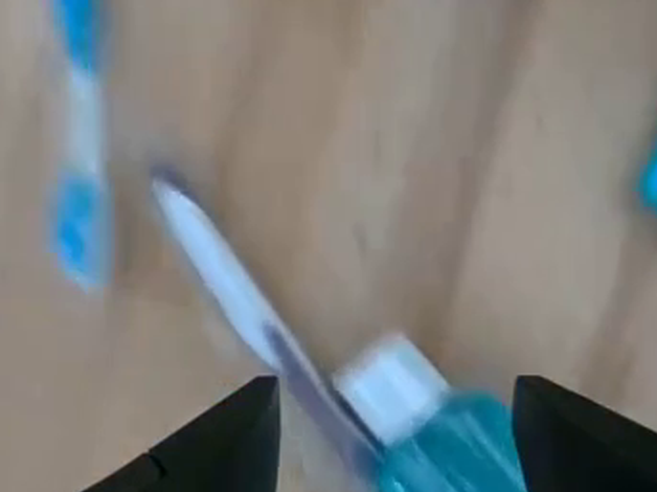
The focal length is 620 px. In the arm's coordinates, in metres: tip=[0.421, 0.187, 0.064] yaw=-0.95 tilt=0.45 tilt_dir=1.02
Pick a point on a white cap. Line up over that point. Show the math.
White cap: pixel (391, 385)
Spot straight below the gripper: (412, 379)
Error right in the picture ≈ -0.005 m
Error up in the picture ≈ -0.002 m
Picture right, in the arm's axes = (cos(yaw), sin(yaw)) = (cos(-0.95), sin(-0.95)) = (0.582, -0.813)
Picture up, in the arm's axes = (-sin(yaw), cos(yaw)) = (0.813, 0.582)
Move = error right × picture right + error up × picture up = -0.005 × (0.582, -0.813) + (-0.002) × (0.813, 0.582) = (-0.005, 0.003) m
Target = tip + move = (0.421, 0.187) + (-0.005, 0.003) = (0.416, 0.190) m
Distance to move = √((-0.005)² + 0.003²) = 0.006 m
Lined up to begin with (within 0.02 m)? 0.006 < 0.02, so yes
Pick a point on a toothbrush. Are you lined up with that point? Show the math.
Toothbrush: pixel (79, 232)
Spot straight below the gripper: (412, 379)
Error right in the picture ≈ -0.095 m
Error up in the picture ≈ 0.039 m
Picture right, in the arm's axes = (cos(yaw), sin(yaw)) = (cos(-0.95), sin(-0.95)) = (0.582, -0.813)
Picture up, in the arm's axes = (-sin(yaw), cos(yaw)) = (0.813, 0.582)
Move = error right × picture right + error up × picture up = -0.095 × (0.582, -0.813) + 0.039 × (0.813, 0.582) = (-0.024, 0.100) m
Target = tip + move = (0.421, 0.187) + (-0.024, 0.100) = (0.397, 0.287) m
Distance to move = √((-0.024)² + 0.100²) = 0.103 m
Lined up (within 0.02 m)? 0.103 ≥ 0.02, so no
